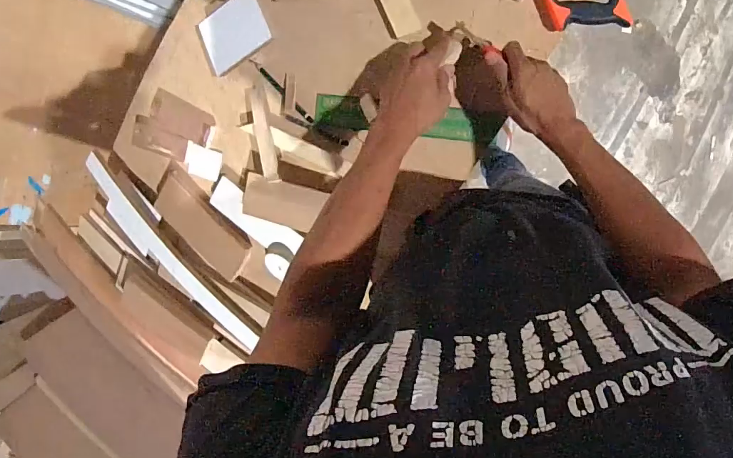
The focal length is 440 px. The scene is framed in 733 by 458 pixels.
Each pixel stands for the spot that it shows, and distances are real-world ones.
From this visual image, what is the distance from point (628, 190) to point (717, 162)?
1350 mm

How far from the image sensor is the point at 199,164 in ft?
2.181

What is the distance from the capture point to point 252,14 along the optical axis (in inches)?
21.48

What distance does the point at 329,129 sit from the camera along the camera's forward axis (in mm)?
615

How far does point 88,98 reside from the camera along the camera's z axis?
1.038 metres

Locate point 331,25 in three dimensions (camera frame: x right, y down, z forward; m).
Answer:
(-0.058, -0.282, 0.572)

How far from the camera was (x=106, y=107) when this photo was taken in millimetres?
1093

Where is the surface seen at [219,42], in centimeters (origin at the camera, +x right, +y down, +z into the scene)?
(-22.4, -25.7, 57.2)

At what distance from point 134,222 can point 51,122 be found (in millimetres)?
656

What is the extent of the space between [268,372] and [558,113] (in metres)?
0.401

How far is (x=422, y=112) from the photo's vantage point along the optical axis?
1.593 ft

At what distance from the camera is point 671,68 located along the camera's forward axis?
1181 mm

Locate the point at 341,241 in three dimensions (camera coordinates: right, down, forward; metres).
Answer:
(-0.024, 0.013, 0.421)

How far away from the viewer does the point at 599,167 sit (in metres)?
0.414

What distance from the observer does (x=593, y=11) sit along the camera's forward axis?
49.4 cm
